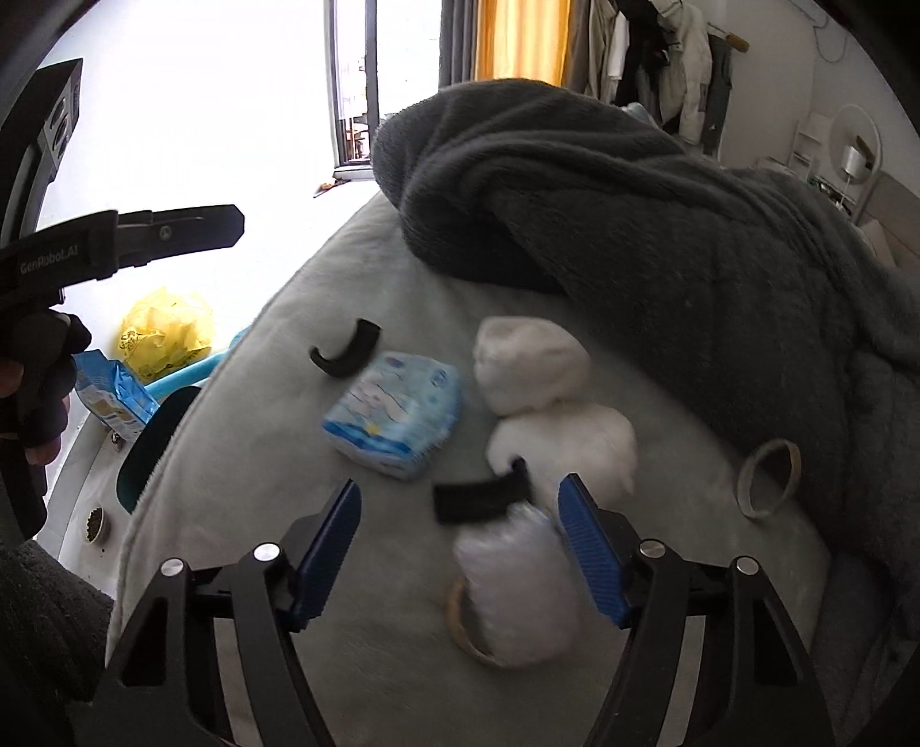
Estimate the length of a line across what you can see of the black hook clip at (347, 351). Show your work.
Real size ≈ 4.9 cm
Edges: (320, 369), (382, 330)
Apparent size = sqrt((382 - 320)^2 + (369 - 330)^2) = 73 px
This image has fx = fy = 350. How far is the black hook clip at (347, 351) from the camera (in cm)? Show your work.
Distance from the camera = focal length * real size / apparent size = 350 * 4.9 / 73 = 23.5 cm
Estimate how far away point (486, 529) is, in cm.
16.0
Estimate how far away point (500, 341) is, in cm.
18.5
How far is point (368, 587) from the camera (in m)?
0.14
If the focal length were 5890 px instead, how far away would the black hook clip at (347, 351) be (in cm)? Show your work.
Distance from the camera = focal length * real size / apparent size = 5890 * 4.9 / 73 = 395.4 cm
